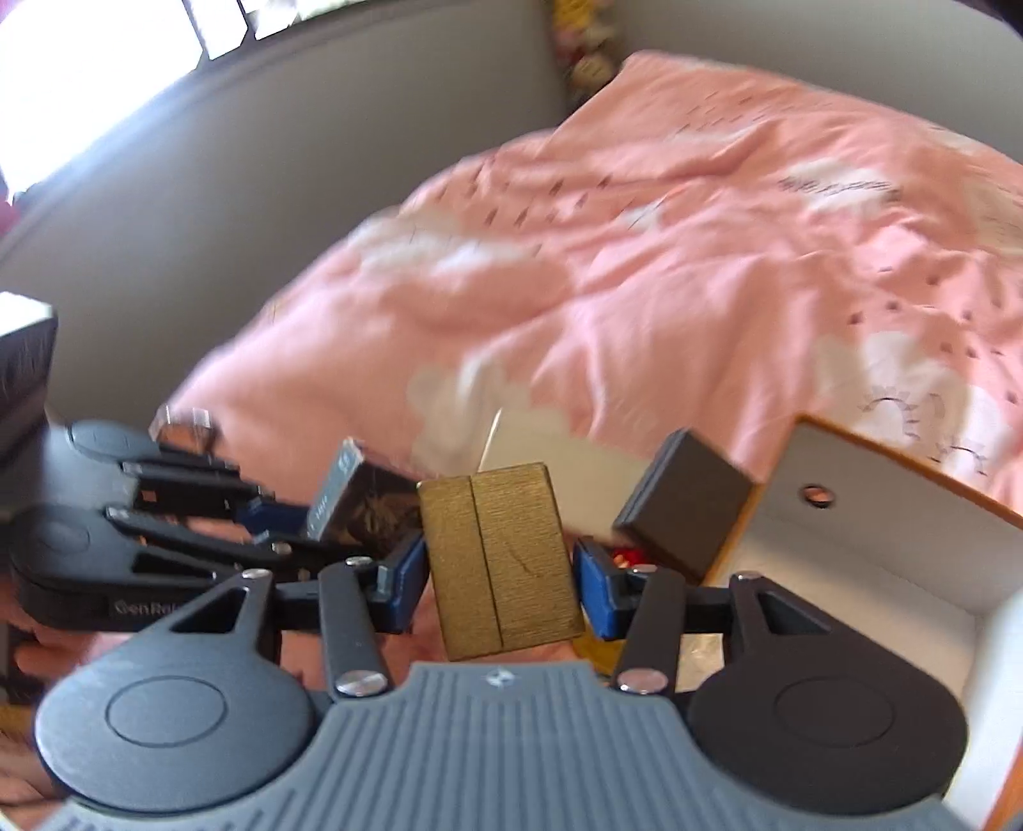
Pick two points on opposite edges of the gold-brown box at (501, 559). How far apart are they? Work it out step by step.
Actual span ≈ 3.9 cm
Edge pixels: (430, 574), (567, 547)
Apparent span = √((567 − 430)² + (574 − 547)²) = 140 px
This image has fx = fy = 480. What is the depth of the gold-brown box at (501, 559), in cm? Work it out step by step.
Depth = focal length × actual span ÷ apparent span = 480 × 3.9 ÷ 140 = 13.4 cm
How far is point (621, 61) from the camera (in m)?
1.56
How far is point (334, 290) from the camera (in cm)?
39.1
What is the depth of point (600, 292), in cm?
43.7
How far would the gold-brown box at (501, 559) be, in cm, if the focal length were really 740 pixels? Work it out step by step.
Depth = focal length × actual span ÷ apparent span = 740 × 3.9 ÷ 140 = 20.6 cm
